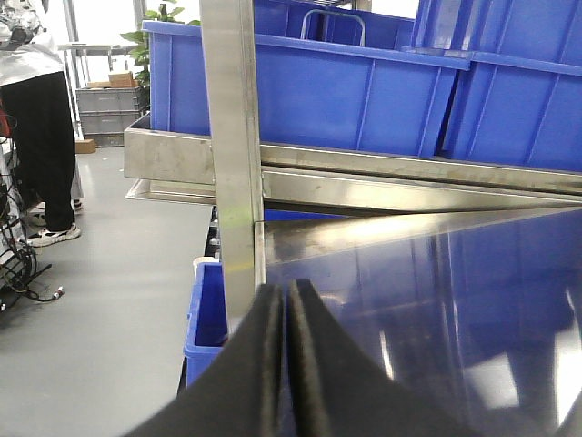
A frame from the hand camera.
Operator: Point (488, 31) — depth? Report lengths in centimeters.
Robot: 66.0 centimeters.
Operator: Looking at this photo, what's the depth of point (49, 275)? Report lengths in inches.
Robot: 79.5 inches.
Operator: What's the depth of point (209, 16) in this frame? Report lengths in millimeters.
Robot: 535 millimeters.
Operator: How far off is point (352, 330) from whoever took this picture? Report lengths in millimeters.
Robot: 381 millimeters.
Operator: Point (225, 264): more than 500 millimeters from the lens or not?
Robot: Yep.
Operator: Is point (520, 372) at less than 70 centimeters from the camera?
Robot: Yep.
